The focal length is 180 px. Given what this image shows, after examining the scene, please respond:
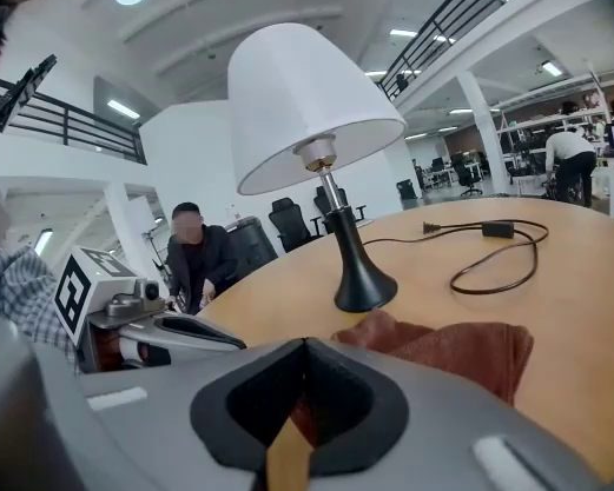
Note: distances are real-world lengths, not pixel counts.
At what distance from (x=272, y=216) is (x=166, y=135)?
7.465ft

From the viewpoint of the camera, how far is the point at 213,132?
232.8cm

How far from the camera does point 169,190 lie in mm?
2348

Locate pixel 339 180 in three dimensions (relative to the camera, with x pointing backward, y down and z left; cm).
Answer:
(-272.0, -102.9, -52.0)

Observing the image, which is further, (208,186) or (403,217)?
(208,186)

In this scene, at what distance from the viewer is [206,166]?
237.9 centimetres

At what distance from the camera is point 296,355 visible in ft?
0.289

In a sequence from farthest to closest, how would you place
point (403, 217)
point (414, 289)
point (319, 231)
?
point (319, 231) → point (403, 217) → point (414, 289)

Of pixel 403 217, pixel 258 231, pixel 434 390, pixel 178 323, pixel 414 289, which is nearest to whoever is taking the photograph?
pixel 434 390

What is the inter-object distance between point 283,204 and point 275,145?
2.553m

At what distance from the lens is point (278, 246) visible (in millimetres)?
2657

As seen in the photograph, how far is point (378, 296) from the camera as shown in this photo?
21.6cm

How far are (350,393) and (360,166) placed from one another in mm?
3129

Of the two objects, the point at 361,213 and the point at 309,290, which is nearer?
the point at 309,290

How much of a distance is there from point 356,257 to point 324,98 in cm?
18.0

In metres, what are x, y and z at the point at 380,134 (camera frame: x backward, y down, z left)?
(-0.190, -0.135, -0.088)

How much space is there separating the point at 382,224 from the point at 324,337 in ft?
1.765

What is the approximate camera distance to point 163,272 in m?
2.098

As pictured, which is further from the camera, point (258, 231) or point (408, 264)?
point (258, 231)

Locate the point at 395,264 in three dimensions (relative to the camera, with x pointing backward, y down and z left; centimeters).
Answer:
(-30.3, 3.3, -16.1)

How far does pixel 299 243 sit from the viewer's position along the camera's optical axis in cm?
264.6

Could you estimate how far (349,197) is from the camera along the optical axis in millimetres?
2775

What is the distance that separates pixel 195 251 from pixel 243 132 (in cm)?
109.7
